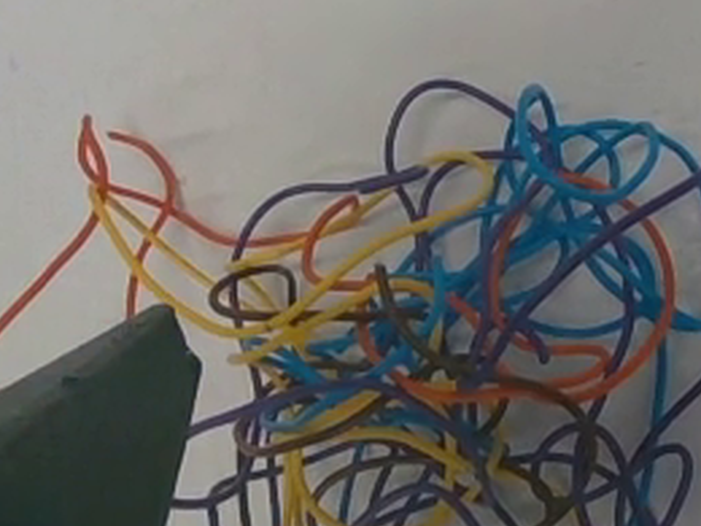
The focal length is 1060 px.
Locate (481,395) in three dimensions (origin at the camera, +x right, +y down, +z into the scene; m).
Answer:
(0.024, 0.023, 0.189)

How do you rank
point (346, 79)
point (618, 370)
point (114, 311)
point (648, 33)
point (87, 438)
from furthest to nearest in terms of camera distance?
point (114, 311) → point (346, 79) → point (648, 33) → point (618, 370) → point (87, 438)

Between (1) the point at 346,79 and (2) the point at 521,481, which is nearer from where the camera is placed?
(2) the point at 521,481

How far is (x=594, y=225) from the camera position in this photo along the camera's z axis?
0.699ft

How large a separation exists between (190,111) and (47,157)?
4.5cm

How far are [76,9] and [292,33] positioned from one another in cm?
6.7

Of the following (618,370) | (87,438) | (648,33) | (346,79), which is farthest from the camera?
(346,79)

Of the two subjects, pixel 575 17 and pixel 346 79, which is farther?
pixel 346 79

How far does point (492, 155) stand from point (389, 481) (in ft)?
0.244

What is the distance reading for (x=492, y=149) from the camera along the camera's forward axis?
23.0 centimetres

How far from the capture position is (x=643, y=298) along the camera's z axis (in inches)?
8.14

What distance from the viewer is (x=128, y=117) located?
27.7 centimetres

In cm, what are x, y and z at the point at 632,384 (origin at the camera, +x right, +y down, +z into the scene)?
(5.7, 2.5, 20.9)

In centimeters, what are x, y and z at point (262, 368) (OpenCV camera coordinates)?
(-1.9, 2.3, 24.4)

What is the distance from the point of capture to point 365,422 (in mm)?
205

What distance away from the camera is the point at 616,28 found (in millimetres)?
219

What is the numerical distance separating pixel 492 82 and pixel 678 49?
42mm

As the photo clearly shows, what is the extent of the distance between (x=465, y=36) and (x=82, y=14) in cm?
11.0

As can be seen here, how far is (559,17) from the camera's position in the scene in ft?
0.738

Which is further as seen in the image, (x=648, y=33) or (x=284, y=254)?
(x=284, y=254)

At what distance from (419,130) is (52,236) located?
0.105 meters

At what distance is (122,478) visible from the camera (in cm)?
12.7

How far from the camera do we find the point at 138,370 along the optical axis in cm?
13.3
